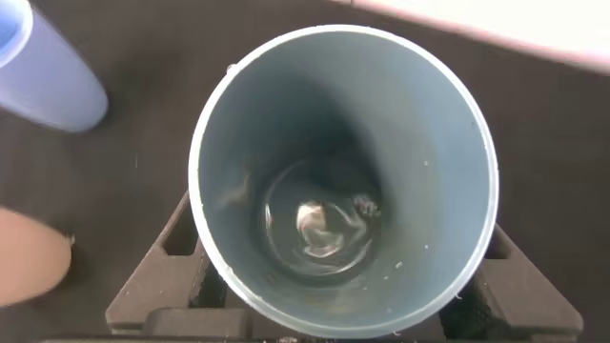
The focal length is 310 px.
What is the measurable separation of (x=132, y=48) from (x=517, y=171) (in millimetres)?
407

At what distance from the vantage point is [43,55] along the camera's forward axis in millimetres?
231

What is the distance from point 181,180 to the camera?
0.932 feet

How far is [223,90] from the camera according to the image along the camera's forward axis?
0.254 feet

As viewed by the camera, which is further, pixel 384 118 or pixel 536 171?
pixel 536 171

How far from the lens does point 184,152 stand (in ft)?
0.96

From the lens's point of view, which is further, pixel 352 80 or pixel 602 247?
pixel 602 247

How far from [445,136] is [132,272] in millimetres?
267

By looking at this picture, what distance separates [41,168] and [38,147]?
2.5 cm

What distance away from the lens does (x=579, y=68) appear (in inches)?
11.97

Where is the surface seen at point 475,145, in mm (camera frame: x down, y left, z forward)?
(-8, -44, 79)

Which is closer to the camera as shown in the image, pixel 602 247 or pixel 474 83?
pixel 602 247

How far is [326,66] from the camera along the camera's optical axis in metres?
0.10

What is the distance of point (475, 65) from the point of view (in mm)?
311

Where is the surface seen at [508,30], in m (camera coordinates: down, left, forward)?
(-0.152, -0.218, 0.324)

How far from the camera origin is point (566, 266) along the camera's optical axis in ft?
0.79

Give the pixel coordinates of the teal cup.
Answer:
(343, 181)

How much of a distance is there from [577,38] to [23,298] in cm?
55.8
